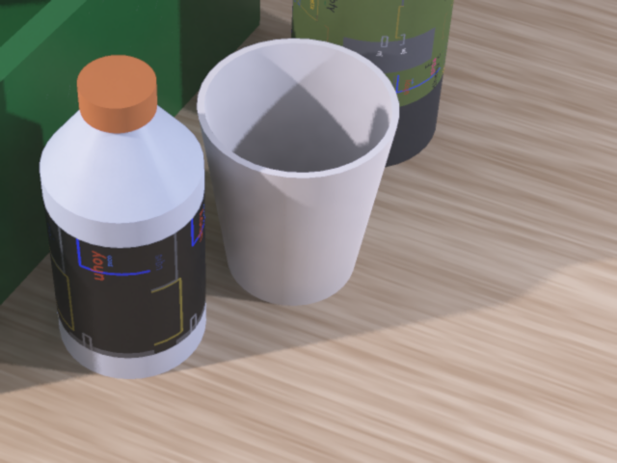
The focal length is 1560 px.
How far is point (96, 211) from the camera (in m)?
0.61
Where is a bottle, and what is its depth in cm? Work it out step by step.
Pixel: (125, 226)
Endpoints: (45, 218), (204, 215)
Span in the image = √((204 - 45)² + (218 - 215)²) = 159 px
Real span ≈ 6.4 cm
Distance from the camera = focal length × real span / span in the image = 1560 × 6.4 / 159 = 62.8 cm
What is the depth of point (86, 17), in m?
0.67
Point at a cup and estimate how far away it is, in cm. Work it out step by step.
Pixel: (295, 131)
Endpoints: (243, 288), (318, 40)
Span in the image = √((318 - 243)² + (288 - 40)²) = 259 px
Real span ≈ 11.8 cm
Distance from the camera = focal length × real span / span in the image = 1560 × 11.8 / 259 = 71.1 cm
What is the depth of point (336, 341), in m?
0.70
